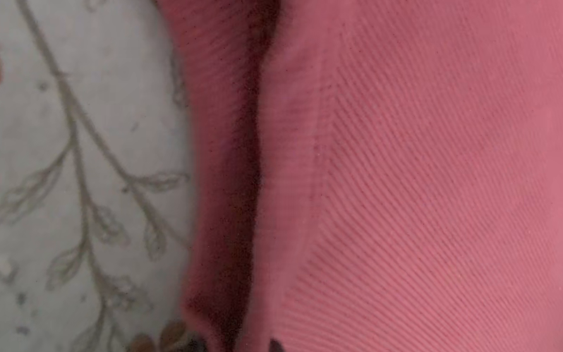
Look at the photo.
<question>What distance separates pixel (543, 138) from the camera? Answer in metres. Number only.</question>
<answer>0.15</answer>
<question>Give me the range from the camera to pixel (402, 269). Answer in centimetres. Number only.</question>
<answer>13</answer>
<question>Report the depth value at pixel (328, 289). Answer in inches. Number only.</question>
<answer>5</answer>
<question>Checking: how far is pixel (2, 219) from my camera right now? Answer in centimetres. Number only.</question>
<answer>7</answer>
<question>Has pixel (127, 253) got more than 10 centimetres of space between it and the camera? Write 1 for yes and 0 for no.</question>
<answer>0</answer>
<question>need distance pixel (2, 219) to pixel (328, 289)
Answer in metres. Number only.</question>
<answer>0.07</answer>
